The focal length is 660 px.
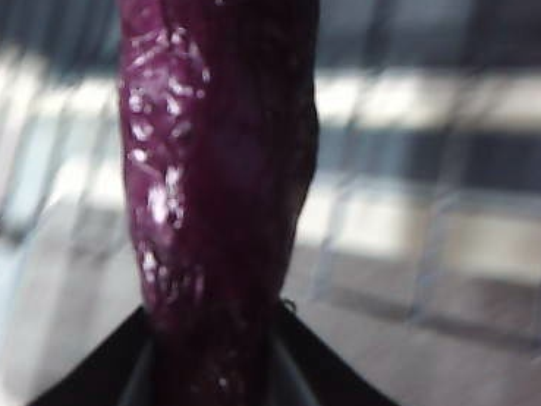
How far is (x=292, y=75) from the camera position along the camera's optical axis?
101 mm

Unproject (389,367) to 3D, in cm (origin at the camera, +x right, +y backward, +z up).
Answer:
(3.6, -21.0, -5.1)

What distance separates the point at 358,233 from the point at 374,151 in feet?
0.096

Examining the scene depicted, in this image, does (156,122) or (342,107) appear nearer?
(156,122)

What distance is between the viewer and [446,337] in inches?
7.93

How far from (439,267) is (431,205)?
0.020 metres

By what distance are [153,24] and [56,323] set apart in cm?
25.1

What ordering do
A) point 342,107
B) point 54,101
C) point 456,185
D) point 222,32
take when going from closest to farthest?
point 222,32 < point 456,185 < point 342,107 < point 54,101

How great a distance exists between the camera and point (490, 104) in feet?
0.608

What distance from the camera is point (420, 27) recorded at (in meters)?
0.202

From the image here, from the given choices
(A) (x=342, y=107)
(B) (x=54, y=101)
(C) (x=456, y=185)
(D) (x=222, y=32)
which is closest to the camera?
(D) (x=222, y=32)

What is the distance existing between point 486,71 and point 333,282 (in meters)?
0.084

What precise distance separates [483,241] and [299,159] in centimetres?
11.2

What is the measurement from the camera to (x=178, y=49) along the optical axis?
0.095m

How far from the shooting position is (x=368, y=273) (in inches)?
8.69

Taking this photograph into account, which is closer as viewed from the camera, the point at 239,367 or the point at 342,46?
the point at 239,367

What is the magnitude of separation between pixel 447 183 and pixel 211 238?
0.108m

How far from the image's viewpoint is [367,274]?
0.725ft

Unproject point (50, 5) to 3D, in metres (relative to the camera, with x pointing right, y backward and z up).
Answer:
(-0.093, -0.273, 0.084)

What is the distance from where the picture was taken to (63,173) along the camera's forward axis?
33.6cm

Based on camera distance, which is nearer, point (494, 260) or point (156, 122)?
point (156, 122)

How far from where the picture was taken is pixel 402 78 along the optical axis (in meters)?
0.203

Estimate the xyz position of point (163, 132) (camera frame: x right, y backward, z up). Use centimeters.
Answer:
(-1.6, -9.9, 1.1)
